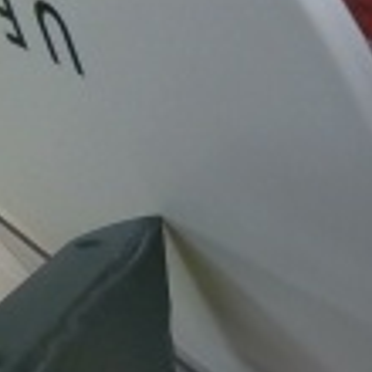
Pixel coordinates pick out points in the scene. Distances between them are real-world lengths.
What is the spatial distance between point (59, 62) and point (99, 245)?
24 millimetres

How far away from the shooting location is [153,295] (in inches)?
3.60

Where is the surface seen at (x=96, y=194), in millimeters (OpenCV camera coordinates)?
(-12, 1, 113)

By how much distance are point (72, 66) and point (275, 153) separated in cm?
3.5

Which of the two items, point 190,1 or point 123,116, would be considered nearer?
point 190,1

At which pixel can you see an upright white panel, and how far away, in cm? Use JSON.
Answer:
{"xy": [93, 89], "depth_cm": 9.3}

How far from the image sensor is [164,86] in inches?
3.11

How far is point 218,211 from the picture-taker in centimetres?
8.3

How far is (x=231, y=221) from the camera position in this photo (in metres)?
0.082

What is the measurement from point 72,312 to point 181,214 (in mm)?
21

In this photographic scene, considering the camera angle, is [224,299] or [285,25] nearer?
[285,25]

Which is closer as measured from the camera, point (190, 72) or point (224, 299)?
point (190, 72)

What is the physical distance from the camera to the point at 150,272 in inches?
3.54

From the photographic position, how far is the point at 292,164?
67 mm

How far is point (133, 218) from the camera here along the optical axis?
96 millimetres

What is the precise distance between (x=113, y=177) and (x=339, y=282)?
4.1 cm

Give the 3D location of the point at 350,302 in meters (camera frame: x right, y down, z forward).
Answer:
(0.016, 0.012, 0.071)

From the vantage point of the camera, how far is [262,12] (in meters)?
0.060
